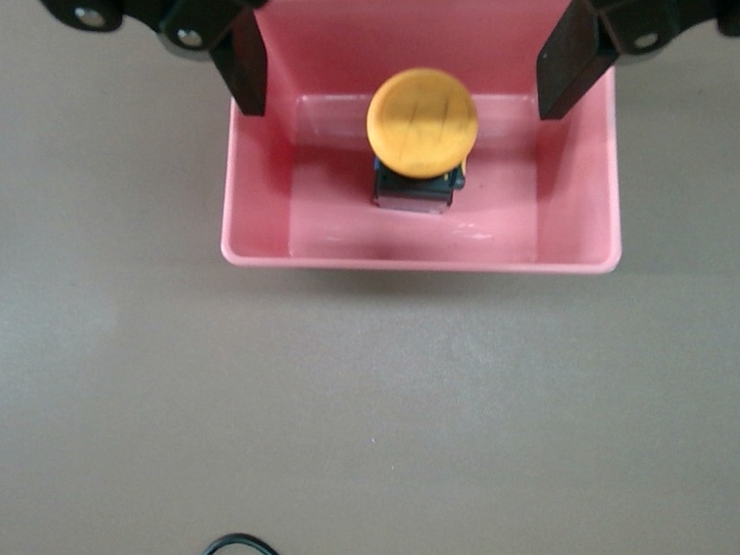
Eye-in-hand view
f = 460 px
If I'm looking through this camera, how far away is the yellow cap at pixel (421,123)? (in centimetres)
15.9cm or so.
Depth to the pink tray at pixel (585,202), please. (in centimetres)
Looks like 18.1cm.
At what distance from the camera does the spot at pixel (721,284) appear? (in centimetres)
It's 22.4cm away.
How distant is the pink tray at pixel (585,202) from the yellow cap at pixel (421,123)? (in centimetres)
It comes to 7.4cm.
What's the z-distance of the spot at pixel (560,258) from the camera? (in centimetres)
Approximately 20.0cm.
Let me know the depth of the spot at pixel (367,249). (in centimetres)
23.7cm or so.
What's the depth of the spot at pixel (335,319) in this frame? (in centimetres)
23.6cm or so.
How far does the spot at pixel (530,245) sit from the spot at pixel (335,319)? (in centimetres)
Approximately 10.5cm.
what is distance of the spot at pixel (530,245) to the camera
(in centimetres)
23.1cm or so.
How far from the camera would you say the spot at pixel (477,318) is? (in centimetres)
Roughly 23.1cm.
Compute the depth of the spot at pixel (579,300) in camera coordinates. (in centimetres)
22.8cm from the camera.
